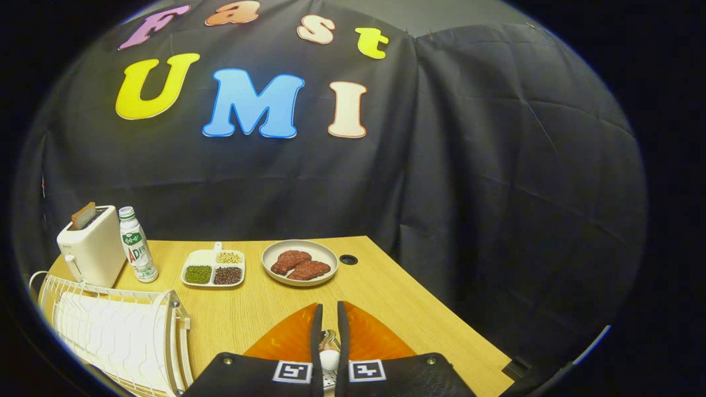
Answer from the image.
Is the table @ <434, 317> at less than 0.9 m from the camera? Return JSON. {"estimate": true}
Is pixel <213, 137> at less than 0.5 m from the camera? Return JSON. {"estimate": false}
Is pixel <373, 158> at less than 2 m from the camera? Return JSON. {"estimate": true}
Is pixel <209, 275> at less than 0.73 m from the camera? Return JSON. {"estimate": true}
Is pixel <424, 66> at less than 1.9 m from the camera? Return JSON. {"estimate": true}
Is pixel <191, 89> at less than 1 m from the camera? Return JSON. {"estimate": true}
